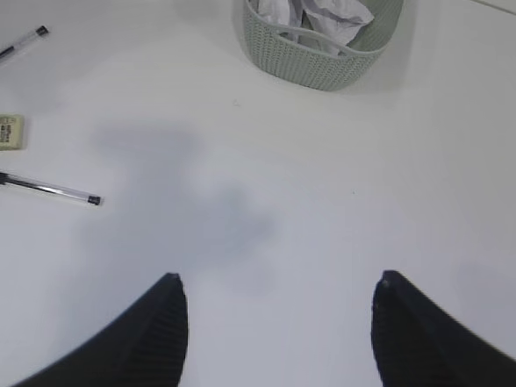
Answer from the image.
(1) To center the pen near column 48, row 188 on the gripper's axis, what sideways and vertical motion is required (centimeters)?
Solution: Left 20.5 cm, then down 8.6 cm.
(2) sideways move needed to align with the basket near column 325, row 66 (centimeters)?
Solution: Right 5.3 cm.
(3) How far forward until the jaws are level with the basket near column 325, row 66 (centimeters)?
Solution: Roughly 33.8 cm.
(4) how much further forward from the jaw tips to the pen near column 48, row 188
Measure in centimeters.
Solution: Roughly 27.0 cm.
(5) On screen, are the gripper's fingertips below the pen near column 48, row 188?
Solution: Yes.
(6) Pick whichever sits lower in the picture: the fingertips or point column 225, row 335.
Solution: Point column 225, row 335.
